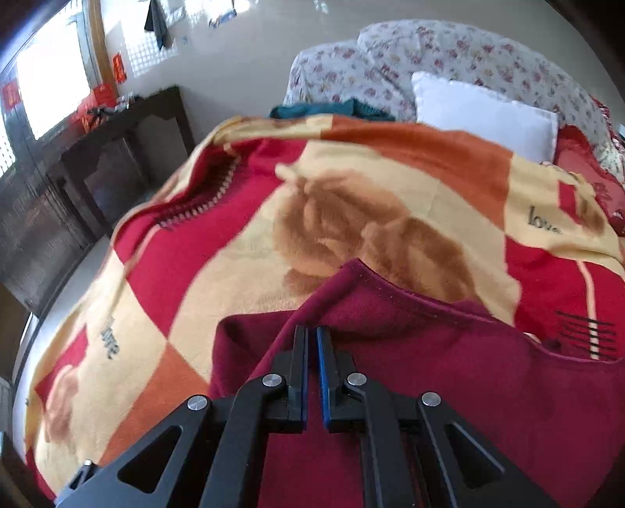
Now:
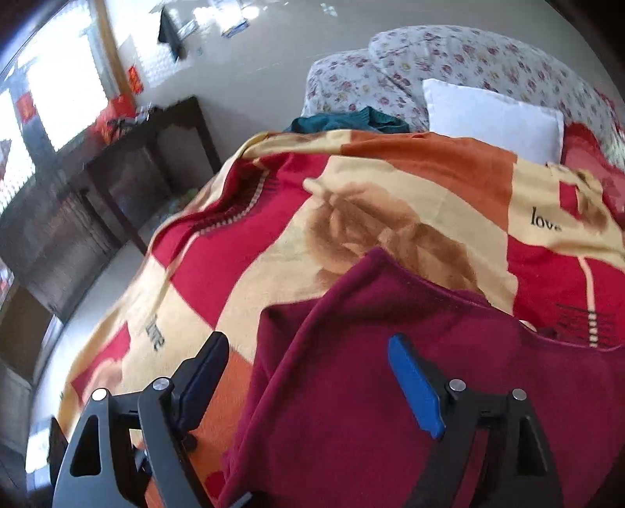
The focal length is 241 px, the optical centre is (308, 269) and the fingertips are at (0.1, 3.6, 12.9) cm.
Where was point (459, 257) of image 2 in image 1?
[455, 258]
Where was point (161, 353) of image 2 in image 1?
[114, 363]
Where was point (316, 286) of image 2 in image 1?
[285, 290]
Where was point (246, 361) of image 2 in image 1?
[201, 379]
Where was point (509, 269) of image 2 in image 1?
[507, 272]
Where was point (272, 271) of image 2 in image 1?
[235, 270]
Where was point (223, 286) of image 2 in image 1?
[180, 287]
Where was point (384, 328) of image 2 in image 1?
[369, 351]
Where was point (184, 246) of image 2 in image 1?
[144, 240]
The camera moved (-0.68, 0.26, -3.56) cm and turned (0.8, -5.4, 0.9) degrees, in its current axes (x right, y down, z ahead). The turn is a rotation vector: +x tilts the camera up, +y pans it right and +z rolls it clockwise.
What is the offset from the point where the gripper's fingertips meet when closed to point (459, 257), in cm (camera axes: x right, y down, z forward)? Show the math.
Match in image 1: (455, 258)
Lens distortion: too large to triangulate
Depth ≈ 18.6 cm
Right of the camera ≈ 13.7 cm
Down from the camera ≈ -1.1 cm
From the fingertips = (right, down, depth) − fingertips = (13.7, -1.1, 18.6) − (0.1, 3.6, 12.9) = (13.6, -4.7, 5.7) cm
Would closing now pinch that exact spot? no
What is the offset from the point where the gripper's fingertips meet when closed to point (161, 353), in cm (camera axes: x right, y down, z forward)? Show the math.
Match in image 1: (114, 363)
Lens distortion: too large to triangulate
Depth ≈ 20.8 cm
Right of the camera ≈ -15.5 cm
Down from the camera ≈ 8.8 cm
From the fingertips = (right, down, depth) − fingertips = (-15.5, 8.8, 20.8) − (0.1, 3.6, 12.9) = (-15.6, 5.2, 7.9) cm
Would closing now pinch that exact spot? no
